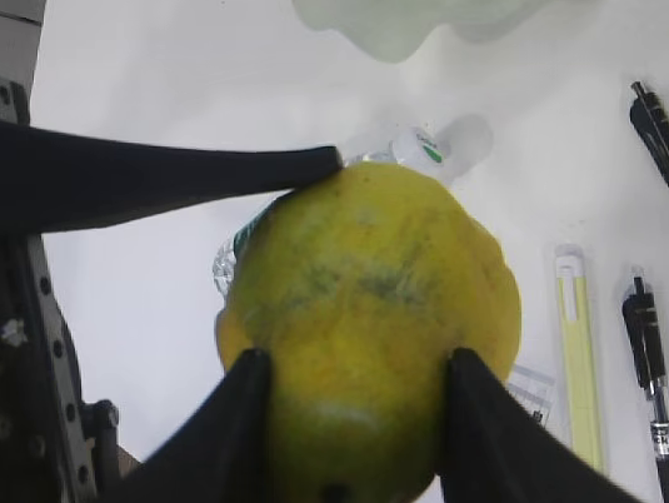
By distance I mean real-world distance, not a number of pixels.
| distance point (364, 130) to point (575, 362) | 208 millimeters |
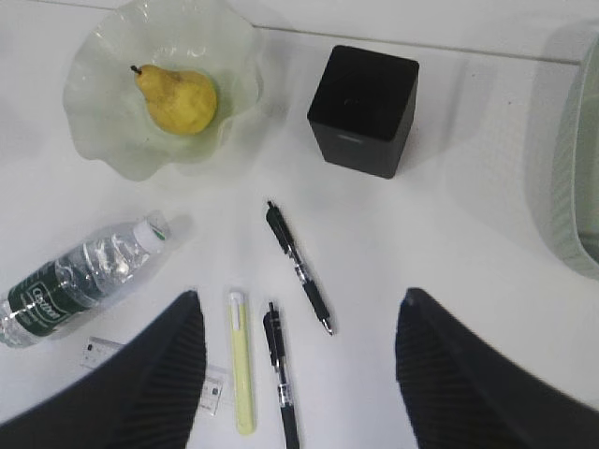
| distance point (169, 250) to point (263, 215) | 108 millimeters |
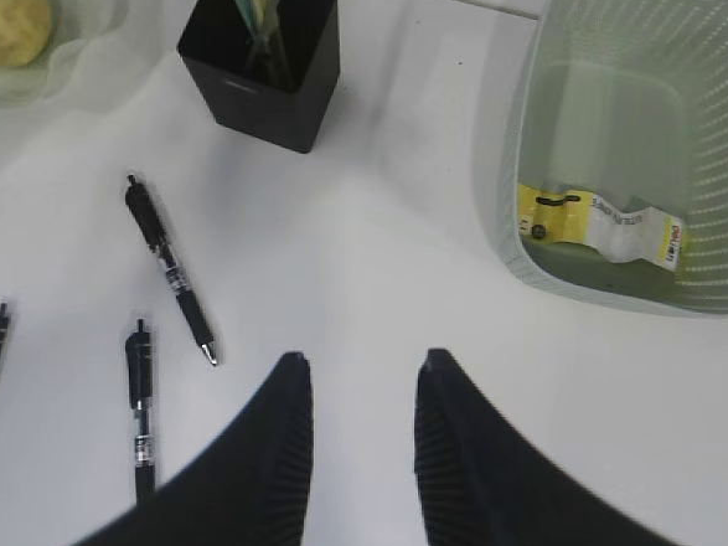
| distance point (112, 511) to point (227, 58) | 302 millimeters |
